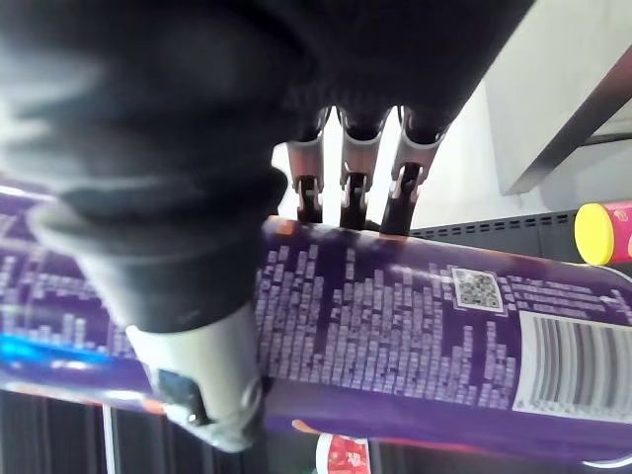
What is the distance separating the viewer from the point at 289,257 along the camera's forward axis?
10.1 cm

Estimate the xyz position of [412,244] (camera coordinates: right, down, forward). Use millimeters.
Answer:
(40, -1, 113)

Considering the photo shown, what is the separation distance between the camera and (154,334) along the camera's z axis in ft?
0.20

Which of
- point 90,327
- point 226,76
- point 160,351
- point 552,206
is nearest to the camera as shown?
point 226,76

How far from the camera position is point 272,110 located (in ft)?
0.16

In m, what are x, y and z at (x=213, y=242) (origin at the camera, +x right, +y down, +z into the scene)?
(-0.017, -0.001, 0.053)

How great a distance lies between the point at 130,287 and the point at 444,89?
72 mm

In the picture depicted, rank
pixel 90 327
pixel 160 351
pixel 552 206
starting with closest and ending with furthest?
1. pixel 160 351
2. pixel 90 327
3. pixel 552 206

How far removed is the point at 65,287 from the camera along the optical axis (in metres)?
0.09

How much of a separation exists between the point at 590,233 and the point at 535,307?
1.183ft

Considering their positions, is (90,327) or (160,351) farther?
(90,327)

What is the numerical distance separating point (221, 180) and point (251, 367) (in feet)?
0.17

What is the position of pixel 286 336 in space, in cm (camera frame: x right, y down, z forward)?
(-0.7, 2.8, 9.2)

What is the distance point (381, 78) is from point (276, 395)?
0.287 feet

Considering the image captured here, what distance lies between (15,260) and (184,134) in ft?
0.29

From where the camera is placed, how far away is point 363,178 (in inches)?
5.01

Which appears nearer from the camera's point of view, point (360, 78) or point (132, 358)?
point (360, 78)

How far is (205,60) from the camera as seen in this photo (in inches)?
1.43

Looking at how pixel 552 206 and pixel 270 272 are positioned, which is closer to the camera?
pixel 270 272

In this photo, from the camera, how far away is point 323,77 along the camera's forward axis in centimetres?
5.1

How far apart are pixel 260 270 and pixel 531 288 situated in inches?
3.78

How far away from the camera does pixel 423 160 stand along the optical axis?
0.11 meters

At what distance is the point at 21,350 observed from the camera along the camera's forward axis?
0.285 feet
